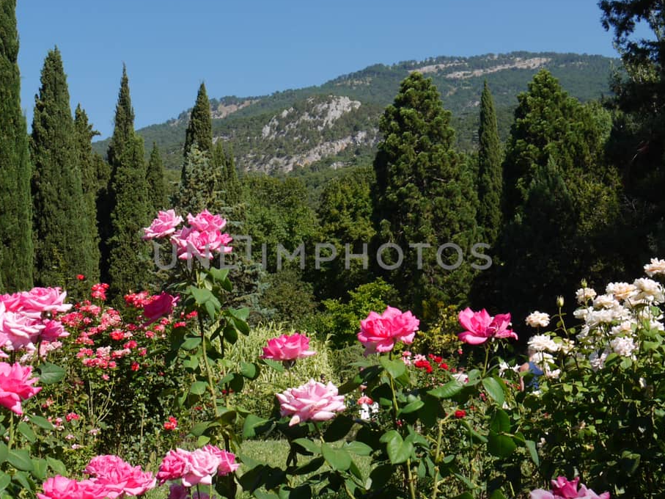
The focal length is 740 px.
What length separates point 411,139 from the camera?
16214mm

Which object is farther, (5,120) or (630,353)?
(5,120)

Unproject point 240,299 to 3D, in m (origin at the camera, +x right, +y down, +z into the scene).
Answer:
(-1.85, 1.01, 14.82)

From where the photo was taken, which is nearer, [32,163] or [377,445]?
[377,445]

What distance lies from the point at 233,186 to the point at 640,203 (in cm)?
1125

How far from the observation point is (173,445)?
5.16 meters

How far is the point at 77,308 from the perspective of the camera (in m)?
6.27

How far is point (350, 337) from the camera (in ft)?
44.6

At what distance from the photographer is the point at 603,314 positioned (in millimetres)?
2536

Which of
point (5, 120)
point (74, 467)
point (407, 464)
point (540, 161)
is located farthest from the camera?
point (540, 161)

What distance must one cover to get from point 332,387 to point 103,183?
23401mm

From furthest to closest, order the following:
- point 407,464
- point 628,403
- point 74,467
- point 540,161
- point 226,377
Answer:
point 540,161
point 74,467
point 628,403
point 226,377
point 407,464

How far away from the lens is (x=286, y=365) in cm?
185

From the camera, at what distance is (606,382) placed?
7.78 feet

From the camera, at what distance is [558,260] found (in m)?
13.0

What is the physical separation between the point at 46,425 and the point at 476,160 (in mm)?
25943

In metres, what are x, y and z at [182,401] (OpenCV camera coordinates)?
(-0.38, 0.39, 1.87)

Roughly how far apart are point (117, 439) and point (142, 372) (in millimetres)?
595

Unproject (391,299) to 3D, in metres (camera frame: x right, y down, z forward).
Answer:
(1.25, 1.06, 15.59)

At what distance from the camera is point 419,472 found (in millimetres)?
1601

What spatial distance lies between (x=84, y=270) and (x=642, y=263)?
1233 cm

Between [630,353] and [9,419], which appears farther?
[630,353]

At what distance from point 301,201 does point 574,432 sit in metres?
34.1
